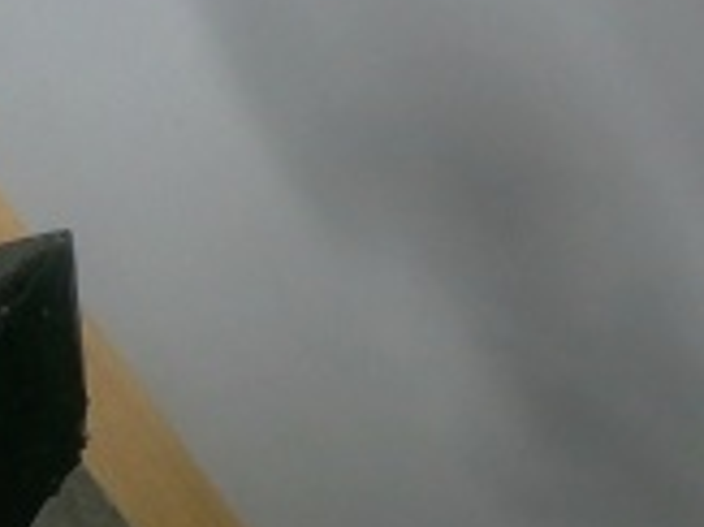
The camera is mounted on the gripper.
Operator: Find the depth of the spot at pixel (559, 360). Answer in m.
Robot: Around 0.161 metres
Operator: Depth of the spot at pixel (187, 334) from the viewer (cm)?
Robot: Around 16.8 centimetres
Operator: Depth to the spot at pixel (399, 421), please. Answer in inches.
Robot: Around 6.6 inches
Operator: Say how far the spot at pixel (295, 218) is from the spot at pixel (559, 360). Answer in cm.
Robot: Around 5.1 centimetres
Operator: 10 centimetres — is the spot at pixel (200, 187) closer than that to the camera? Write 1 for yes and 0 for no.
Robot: 0
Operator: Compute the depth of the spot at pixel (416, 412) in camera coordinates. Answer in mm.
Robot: Around 167 millimetres
